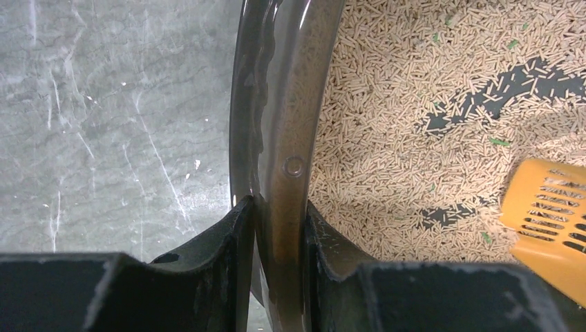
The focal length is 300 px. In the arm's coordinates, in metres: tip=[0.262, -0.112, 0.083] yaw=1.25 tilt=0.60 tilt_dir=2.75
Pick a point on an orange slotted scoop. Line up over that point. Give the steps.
Orange slotted scoop: pixel (544, 203)
Spot straight below the gripper: (279, 202)
Error right in the picture ≈ 0.202 m
Error up in the picture ≈ -0.029 m
Picture right, in the arm's axes = (cos(yaw), sin(yaw)) = (cos(1.25), sin(1.25)) = (0.315, 0.949)
Picture up, in the arm's axes = (-sin(yaw), cos(yaw)) = (-0.949, 0.315)
Move = error right × picture right + error up × picture up = 0.202 × (0.315, 0.949) + (-0.029) × (-0.949, 0.315) = (0.091, 0.183) m
Goal = tip + move = (0.262, -0.112) + (0.091, 0.183) = (0.353, 0.071) m
Distance to move = √(0.091² + 0.183²) = 0.204 m
Lined up before the move (within 0.02 m)? 0.204 ≥ 0.02, so no
